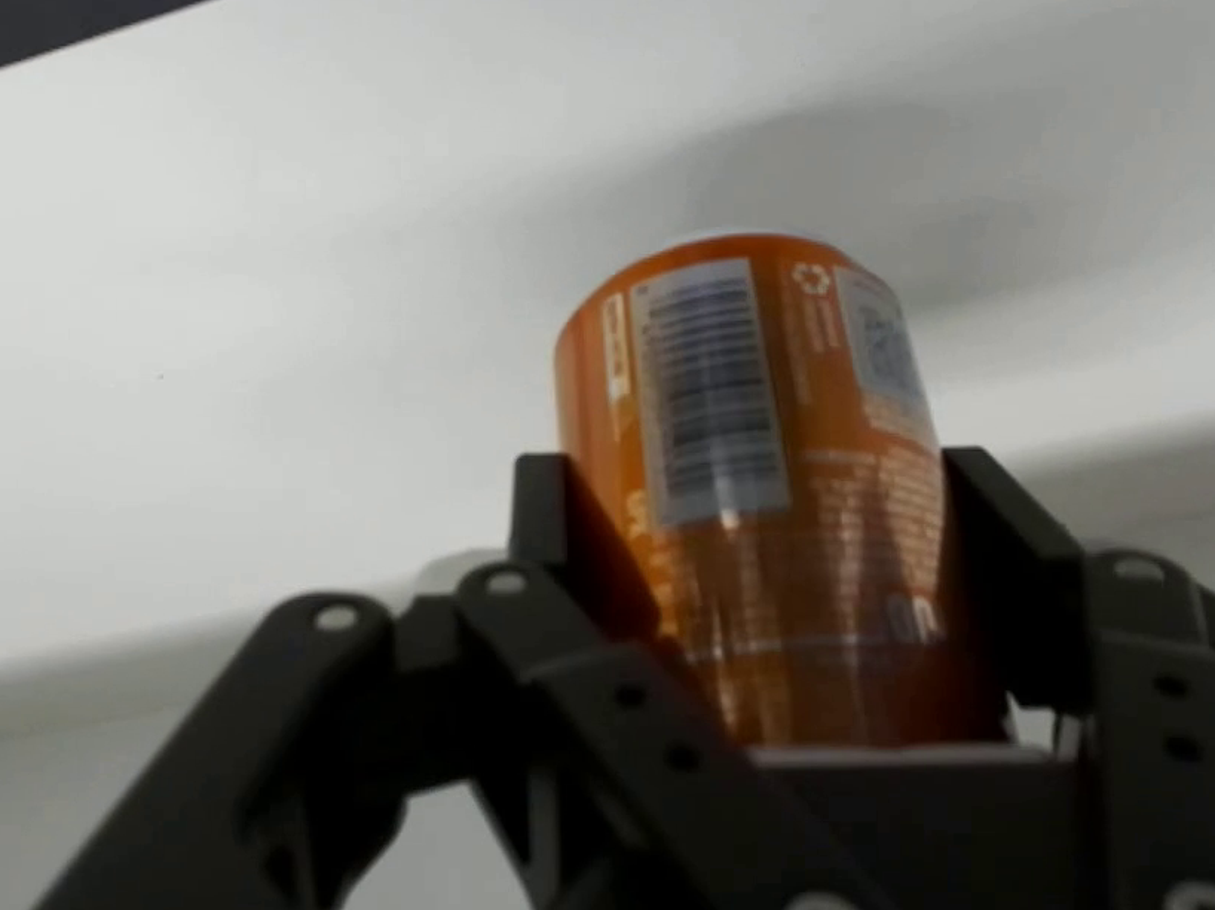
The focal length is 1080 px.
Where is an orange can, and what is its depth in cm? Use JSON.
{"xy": [773, 509], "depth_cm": 13.2}
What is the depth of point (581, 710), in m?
0.09
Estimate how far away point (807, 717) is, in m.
0.12
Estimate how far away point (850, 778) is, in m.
0.09
